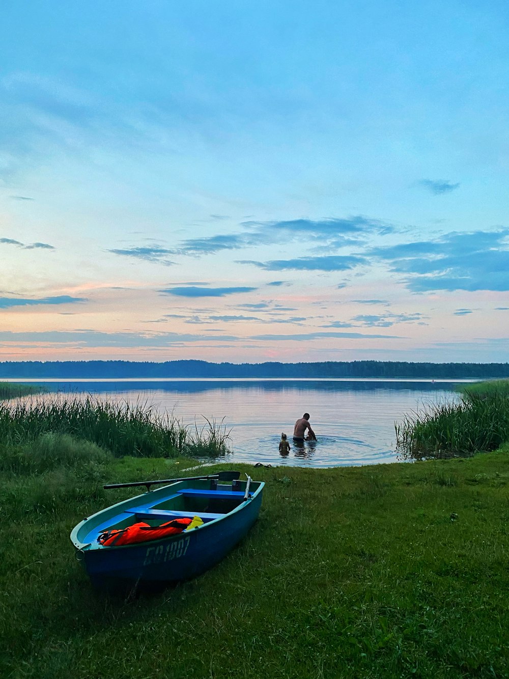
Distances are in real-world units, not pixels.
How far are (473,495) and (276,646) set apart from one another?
22.6 ft

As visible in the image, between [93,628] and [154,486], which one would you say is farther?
[154,486]

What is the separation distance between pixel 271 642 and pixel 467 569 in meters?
3.05

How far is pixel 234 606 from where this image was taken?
597 centimetres

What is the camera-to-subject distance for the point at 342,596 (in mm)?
6000

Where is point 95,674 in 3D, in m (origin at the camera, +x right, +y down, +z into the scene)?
(-1.52, 3.21, 4.87)

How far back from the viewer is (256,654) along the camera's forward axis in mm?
4996

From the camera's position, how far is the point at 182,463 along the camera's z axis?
15.7 m

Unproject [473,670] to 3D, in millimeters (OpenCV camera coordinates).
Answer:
(2005, 3035, 4656)

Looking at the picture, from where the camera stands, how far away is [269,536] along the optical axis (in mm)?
8414

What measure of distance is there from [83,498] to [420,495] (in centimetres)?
701

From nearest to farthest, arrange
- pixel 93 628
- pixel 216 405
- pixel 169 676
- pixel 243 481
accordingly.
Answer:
pixel 169 676 → pixel 93 628 → pixel 243 481 → pixel 216 405

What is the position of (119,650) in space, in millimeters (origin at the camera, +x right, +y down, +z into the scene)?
(-1390, 3195, 5223)

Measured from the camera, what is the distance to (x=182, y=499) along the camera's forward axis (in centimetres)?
953

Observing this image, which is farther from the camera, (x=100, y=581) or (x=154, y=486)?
(x=154, y=486)

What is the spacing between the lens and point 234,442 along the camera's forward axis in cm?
2377

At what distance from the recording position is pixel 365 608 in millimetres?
5656

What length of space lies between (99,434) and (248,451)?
6.35 m

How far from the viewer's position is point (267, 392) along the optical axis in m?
78.9

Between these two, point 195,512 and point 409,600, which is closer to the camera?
point 409,600

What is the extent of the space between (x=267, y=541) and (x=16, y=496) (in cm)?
544

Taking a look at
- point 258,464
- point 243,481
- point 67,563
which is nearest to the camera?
point 67,563

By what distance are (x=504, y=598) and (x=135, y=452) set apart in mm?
14112
